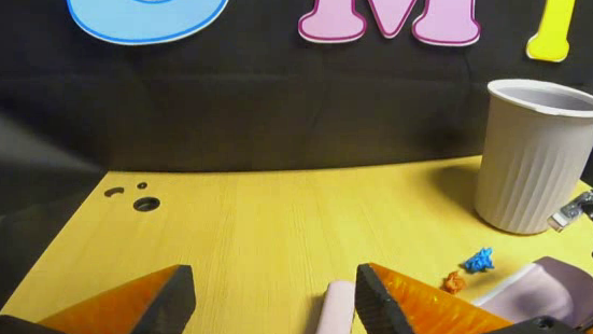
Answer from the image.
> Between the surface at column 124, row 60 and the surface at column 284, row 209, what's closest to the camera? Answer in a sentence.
Weighing the surface at column 124, row 60 against the surface at column 284, row 209 for camera distance, the nearer is the surface at column 124, row 60.
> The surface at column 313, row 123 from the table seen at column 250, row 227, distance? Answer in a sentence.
The straight-line distance between the surface at column 313, row 123 and the table seen at column 250, row 227 is 254 mm.
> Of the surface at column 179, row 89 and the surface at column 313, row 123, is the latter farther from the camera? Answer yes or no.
Yes.
